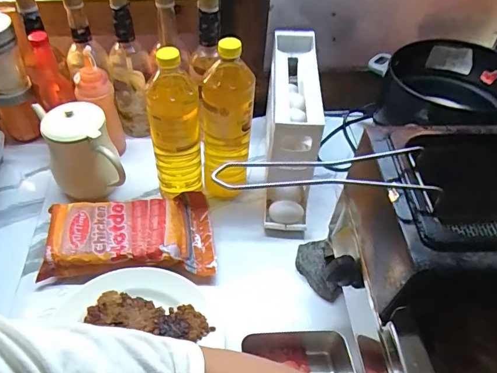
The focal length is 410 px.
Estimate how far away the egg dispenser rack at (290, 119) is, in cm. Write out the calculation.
Edges: (296, 29), (293, 231)
True span ≈ 34.8 cm
Apparent span = √((296 - 293)² + (231 - 29)²) = 202 px
Depth = focal length · true span / apparent span = 410 · 34.8 / 202 = 70.6 cm
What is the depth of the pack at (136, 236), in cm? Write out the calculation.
Edges: (46, 238), (213, 235)
True span ≈ 26.7 cm
Apparent span = √((213 - 46)² + (238 - 235)²) = 167 px
Depth = focal length · true span / apparent span = 410 · 26.7 / 167 = 65.6 cm
